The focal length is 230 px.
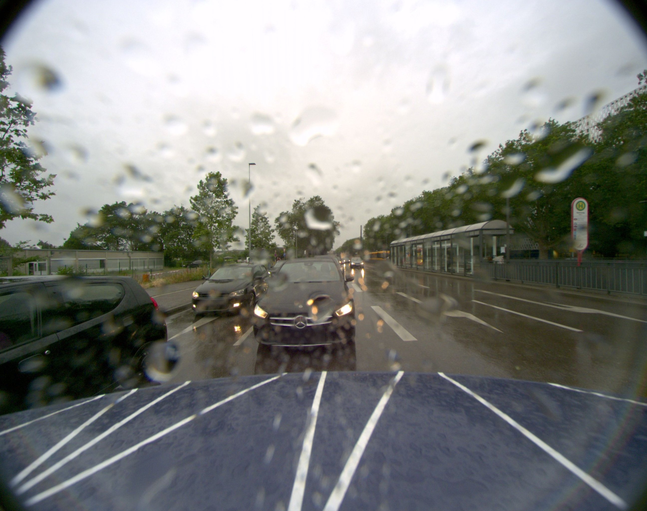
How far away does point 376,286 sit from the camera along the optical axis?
39.7ft

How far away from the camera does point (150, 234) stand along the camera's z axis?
57499mm

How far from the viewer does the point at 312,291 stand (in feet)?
14.7

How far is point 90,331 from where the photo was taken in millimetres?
2636

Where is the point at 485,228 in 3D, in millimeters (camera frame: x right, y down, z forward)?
(8503, -1559, 12044)

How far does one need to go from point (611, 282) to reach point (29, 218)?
728 inches

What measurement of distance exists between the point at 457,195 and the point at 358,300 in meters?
35.5

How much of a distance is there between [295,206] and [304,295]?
59339mm

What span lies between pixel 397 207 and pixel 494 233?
5913 cm

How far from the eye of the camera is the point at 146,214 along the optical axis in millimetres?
61614

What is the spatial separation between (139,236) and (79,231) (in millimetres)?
11915

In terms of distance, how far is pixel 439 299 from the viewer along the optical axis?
26.9ft

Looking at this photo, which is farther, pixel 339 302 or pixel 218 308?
pixel 218 308

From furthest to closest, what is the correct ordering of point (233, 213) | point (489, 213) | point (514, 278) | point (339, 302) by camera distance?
point (489, 213) > point (233, 213) > point (514, 278) > point (339, 302)

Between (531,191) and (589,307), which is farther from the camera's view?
(531,191)

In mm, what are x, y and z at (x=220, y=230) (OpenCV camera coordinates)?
(-8424, -2183, 18338)

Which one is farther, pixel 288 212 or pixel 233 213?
pixel 288 212

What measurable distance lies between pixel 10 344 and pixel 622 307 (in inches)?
435

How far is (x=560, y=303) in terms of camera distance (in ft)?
23.0

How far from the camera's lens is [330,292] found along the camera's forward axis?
438 cm

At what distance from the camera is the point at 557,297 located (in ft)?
24.5

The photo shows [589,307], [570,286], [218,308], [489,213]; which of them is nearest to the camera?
[218,308]

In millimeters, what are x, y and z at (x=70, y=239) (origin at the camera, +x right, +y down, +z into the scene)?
(-68028, -5066, 60837)
